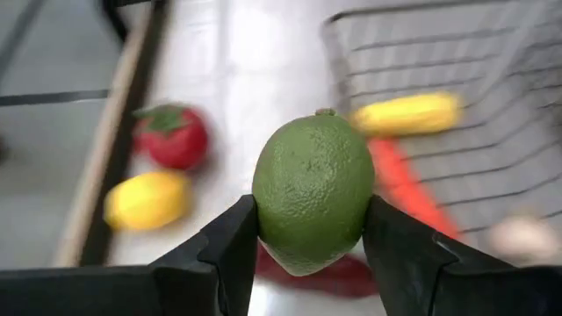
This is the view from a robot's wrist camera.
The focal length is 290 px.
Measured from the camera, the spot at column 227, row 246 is 6.7 cm away.
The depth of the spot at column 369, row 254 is 9.6 cm.
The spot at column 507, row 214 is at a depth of 27.6 cm.
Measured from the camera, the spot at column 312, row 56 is 39.2 cm away.
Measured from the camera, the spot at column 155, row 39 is 40.3 cm away.
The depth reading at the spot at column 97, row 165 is 30.0 cm.
